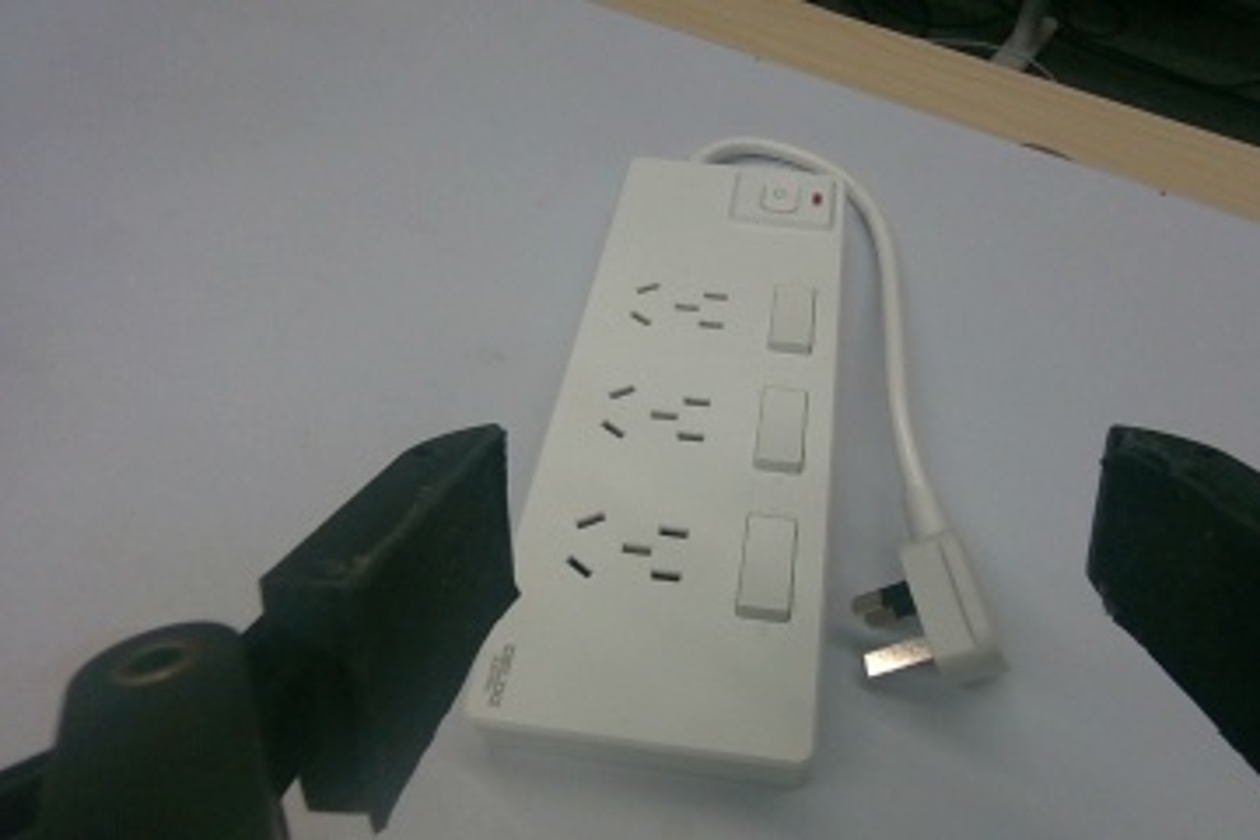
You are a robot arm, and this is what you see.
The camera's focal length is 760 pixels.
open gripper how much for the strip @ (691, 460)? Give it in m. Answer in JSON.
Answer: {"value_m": 0.084}
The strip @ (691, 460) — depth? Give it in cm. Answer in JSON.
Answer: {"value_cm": 22.3}
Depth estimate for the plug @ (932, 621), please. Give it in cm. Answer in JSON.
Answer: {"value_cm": 19.1}
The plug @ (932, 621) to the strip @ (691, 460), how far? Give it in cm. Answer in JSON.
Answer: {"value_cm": 8.0}
